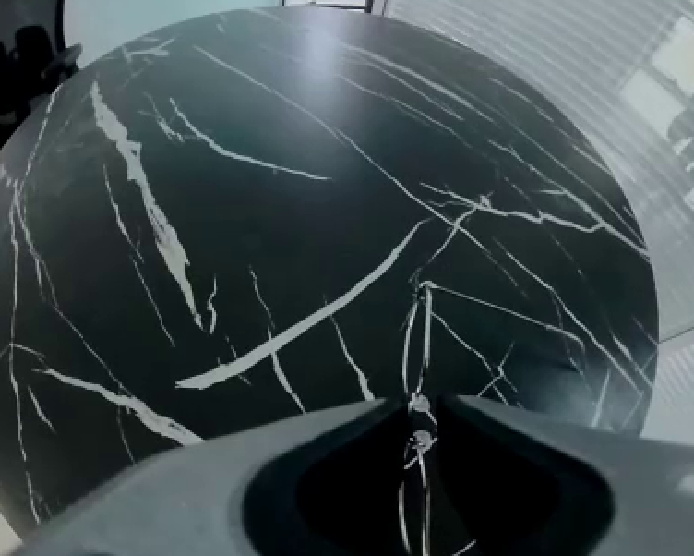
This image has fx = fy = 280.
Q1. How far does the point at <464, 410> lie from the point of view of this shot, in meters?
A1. Approx. 0.085 m

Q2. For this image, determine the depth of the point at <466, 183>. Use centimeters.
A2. Approx. 21.8 cm

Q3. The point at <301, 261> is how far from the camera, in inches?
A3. Approx. 6.8 in

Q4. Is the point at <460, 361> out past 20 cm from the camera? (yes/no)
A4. No

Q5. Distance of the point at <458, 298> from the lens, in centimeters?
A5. Approx. 16.8 cm

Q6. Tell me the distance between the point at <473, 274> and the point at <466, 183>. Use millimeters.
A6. Approx. 92 mm

